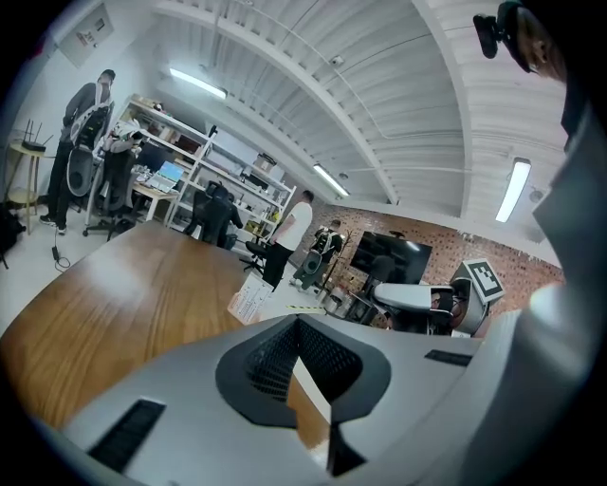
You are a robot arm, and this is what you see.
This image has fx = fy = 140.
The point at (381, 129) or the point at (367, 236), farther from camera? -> the point at (367, 236)
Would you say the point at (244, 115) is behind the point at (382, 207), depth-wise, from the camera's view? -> nope
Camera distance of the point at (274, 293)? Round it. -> approx. 227 cm
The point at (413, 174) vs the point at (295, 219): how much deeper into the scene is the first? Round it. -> approx. 30 cm
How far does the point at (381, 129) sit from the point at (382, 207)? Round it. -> approx. 208 cm
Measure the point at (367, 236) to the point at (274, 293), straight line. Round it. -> approx. 194 cm
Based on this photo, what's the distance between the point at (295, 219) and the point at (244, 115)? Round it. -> approx. 254 cm
